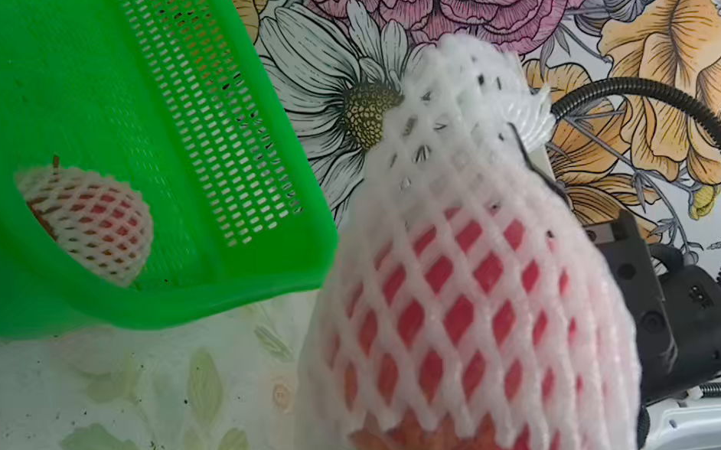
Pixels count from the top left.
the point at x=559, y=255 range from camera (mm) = 99
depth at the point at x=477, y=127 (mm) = 119
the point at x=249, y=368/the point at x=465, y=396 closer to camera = point at x=465, y=396
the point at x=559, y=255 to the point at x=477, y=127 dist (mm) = 36
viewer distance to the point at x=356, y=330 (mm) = 104
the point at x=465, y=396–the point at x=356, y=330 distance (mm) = 25
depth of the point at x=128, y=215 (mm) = 287
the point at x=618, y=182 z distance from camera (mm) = 604
